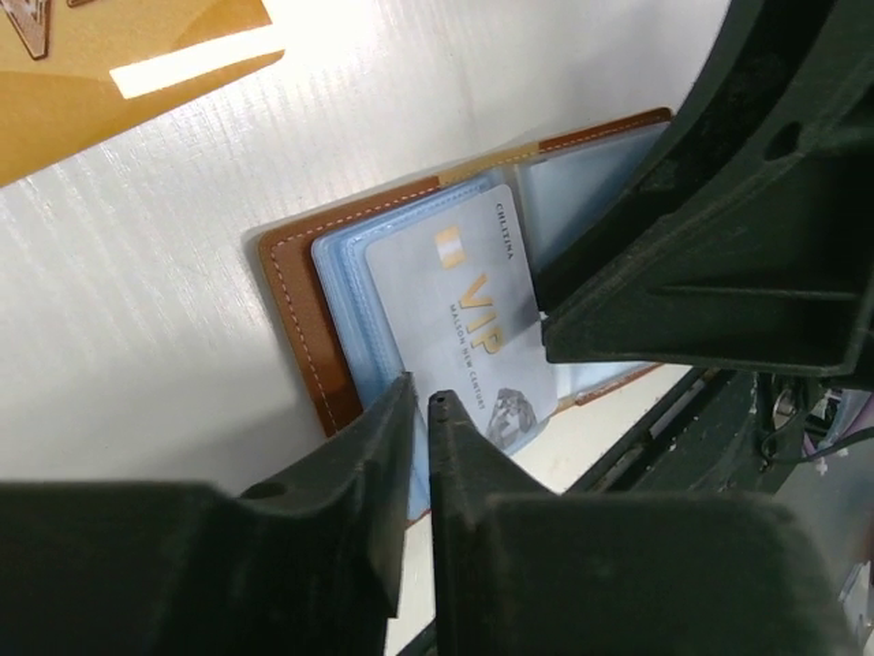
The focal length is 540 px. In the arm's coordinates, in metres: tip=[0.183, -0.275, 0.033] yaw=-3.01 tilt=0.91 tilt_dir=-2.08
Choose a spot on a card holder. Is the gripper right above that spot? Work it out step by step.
Card holder: at (283, 246)
Going straight down, the gripper lands at: (408, 398)
Gap right in the picture ≈ -0.030 m
Gap up in the picture ≈ 0.042 m
Picture right, in the arm's axes = (cos(yaw), sin(yaw)) = (cos(-3.01), sin(-3.01)) = (-0.991, -0.131)
Picture up, in the arm's axes = (-sin(yaw), cos(yaw)) = (0.131, -0.991)
Move = gap right * picture right + gap up * picture up = -0.030 * (-0.991, -0.131) + 0.042 * (0.131, -0.991) = (0.035, -0.038) m
Target = tip + move = (0.183, -0.275) + (0.035, -0.038) = (0.218, -0.313) m
Distance to move = sqrt(0.035^2 + (-0.038)^2) = 0.052 m
Lined up (within 0.02 m)? 0.052 >= 0.02, so no
